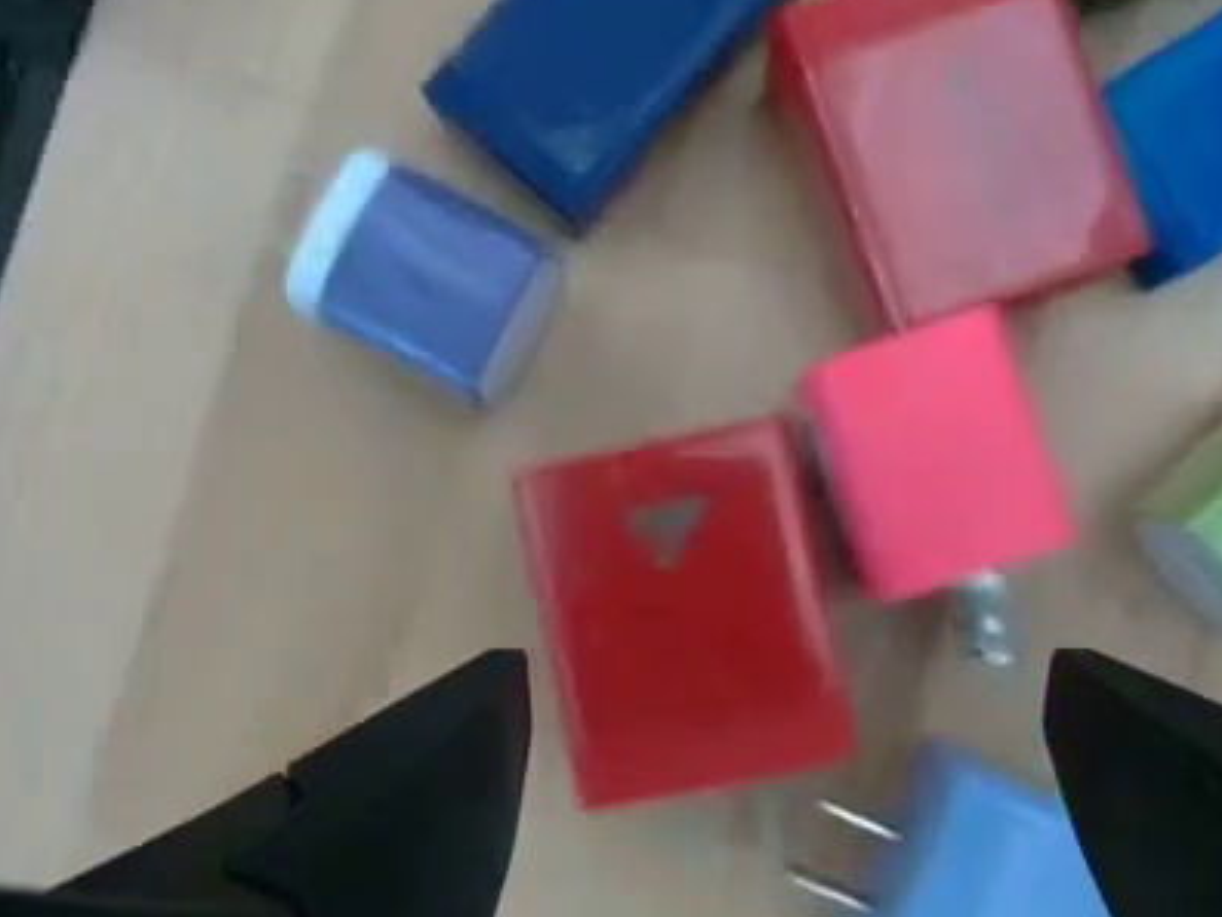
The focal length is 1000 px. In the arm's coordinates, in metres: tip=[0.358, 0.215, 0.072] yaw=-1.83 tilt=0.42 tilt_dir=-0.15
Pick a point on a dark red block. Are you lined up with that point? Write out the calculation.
Dark red block: pixel (677, 600)
Where the gripper would land: (774, 659)
Offset right in the image ≈ -0.015 m
Offset up in the image ≈ 0.009 m
Image right, in the arm's axes = (cos(yaw), sin(yaw)) = (cos(-1.83), sin(-1.83)) = (-0.256, -0.967)
Image up, in the arm's axes = (-sin(yaw), cos(yaw)) = (0.967, -0.256)
Move = offset right × image right + offset up × image up = -0.015 × (-0.256, -0.967) + 0.009 × (0.967, -0.256) = (0.013, 0.012) m
Target = tip + move = (0.358, 0.215) + (0.013, 0.012) = (0.371, 0.227) m
Length of the move = √(0.013² + 0.012²) = 0.018 m
Lined up (within 0.02 m)? 0.018 < 0.02, so yes
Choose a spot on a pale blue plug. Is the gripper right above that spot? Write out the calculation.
Pale blue plug: pixel (992, 887)
Where the gripper would land: (774, 659)
Offset right in the image ≈ 0.032 m
Offset up in the image ≈ -0.033 m
Image right, in the arm's axes = (cos(yaw), sin(yaw)) = (cos(-1.83), sin(-1.83)) = (-0.256, -0.967)
Image up, in the arm's axes = (-sin(yaw), cos(yaw)) = (0.967, -0.256)
Move = offset right × image right + offset up × image up = 0.032 × (-0.256, -0.967) + (-0.033) × (0.967, -0.256) = (-0.040, -0.022) m
Target = tip + move = (0.358, 0.215) + (-0.040, -0.022) = (0.318, 0.193) m
Length of the move = √((-0.040)² + (-0.022)²) = 0.046 m
Lined up (within 0.02 m)? 0.046 ≥ 0.02, so no
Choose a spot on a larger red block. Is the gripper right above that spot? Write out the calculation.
Larger red block: pixel (958, 134)
Where the gripper would land: (774, 659)
Offset right in the image ≈ 0.027 m
Offset up in the image ≈ 0.078 m
Image right, in the arm's axes = (cos(yaw), sin(yaw)) = (cos(-1.83), sin(-1.83)) = (-0.256, -0.967)
Image up, in the arm's axes = (-sin(yaw), cos(yaw)) = (0.967, -0.256)
Move = offset right × image right + offset up × image up = 0.027 × (-0.256, -0.967) + 0.078 × (0.967, -0.256) = (0.069, -0.046) m
Target = tip + move = (0.358, 0.215) + (0.069, -0.046) = (0.427, 0.169) m
Length of the move = √(0.069² + (-0.046)²) = 0.083 m
Lined up (within 0.02 m)? 0.083 ≥ 0.02, so no
